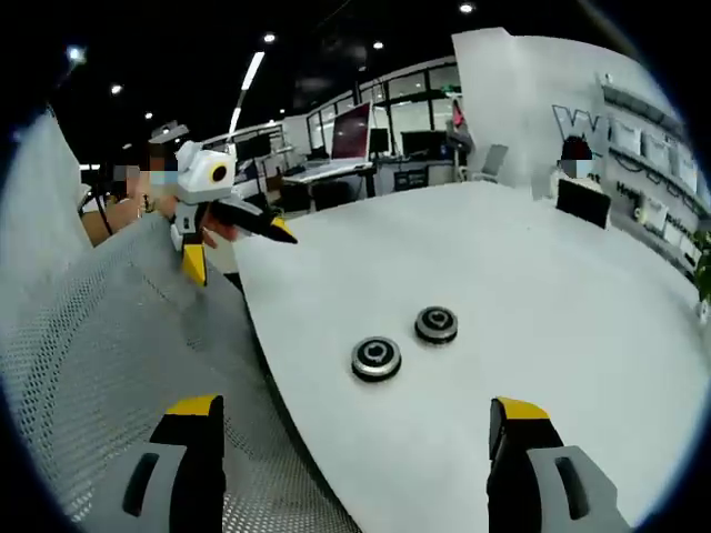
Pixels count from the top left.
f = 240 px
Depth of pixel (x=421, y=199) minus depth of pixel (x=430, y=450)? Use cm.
About 42.3 cm
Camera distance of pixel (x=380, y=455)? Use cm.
About 12.8 cm
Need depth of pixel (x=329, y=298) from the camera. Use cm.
About 26.6 cm
